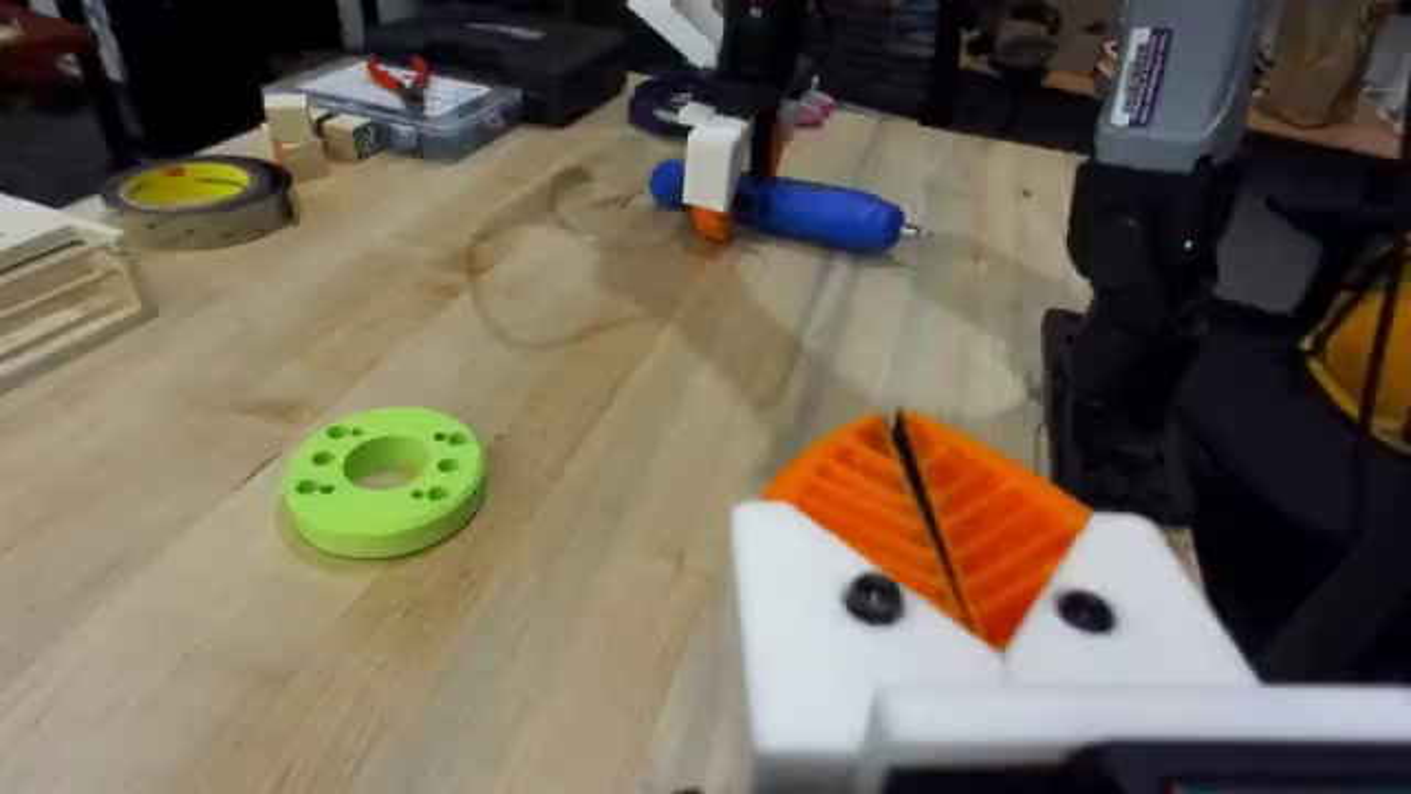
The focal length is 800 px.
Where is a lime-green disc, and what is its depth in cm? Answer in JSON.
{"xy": [384, 475], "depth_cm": 39.1}
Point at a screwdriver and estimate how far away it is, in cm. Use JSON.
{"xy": [845, 219], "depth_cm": 60.3}
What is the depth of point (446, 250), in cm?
57.8
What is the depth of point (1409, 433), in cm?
121.7
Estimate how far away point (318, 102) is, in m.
0.710
